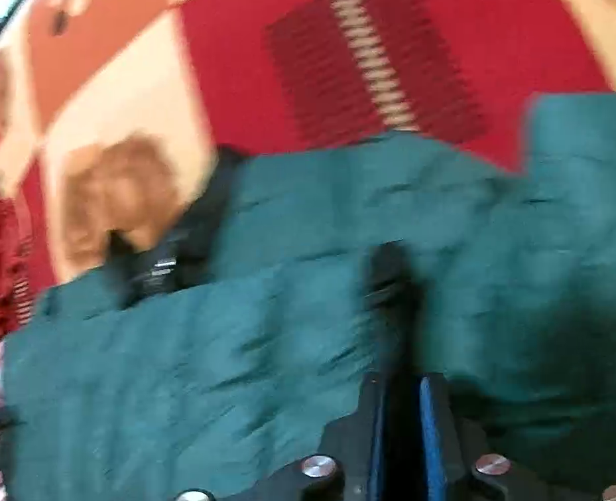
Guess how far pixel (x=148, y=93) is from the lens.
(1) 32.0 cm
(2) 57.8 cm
1
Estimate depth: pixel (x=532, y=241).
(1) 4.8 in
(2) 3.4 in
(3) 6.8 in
1
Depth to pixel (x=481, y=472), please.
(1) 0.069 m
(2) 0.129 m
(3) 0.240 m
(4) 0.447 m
1
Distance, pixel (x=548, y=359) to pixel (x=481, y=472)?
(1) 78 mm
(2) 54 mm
2
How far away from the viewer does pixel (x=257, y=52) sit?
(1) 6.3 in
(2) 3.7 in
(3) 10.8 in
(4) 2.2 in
3
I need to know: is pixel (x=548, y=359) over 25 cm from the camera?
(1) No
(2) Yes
1
